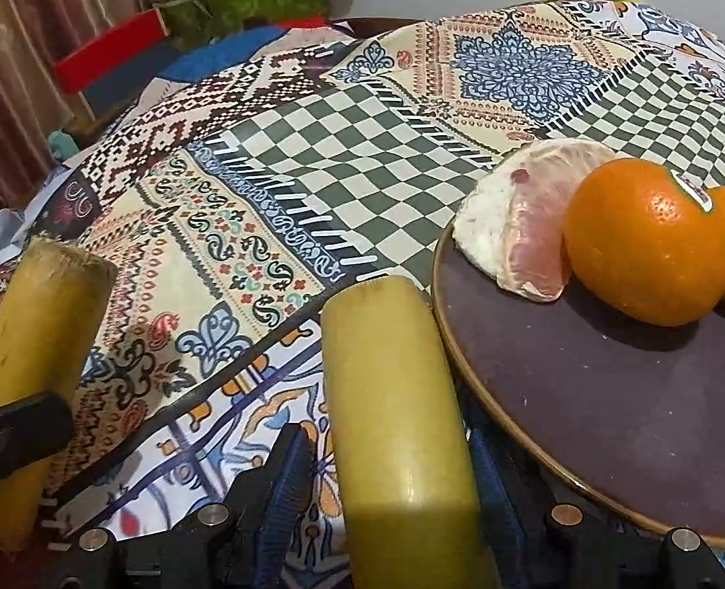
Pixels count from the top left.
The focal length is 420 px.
what depth is the round brown plate at (667,415) at
I need it in cm.
10.7 cm or so.
Guess how far the spot at (204,74) is from the lens. I need it in cm.
It's about 73.0 cm away.
Between the round brown plate at (667,415) and the spot at (531,526), how far is it in cm?
Around 7.9 cm, point to point.
